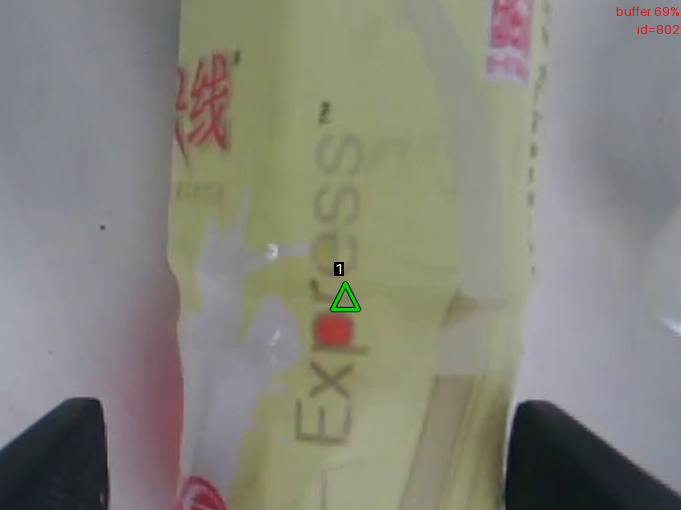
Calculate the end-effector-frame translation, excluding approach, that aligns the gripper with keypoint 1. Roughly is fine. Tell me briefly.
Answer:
0.01 m right and 0.03 m up, then it's aligned.
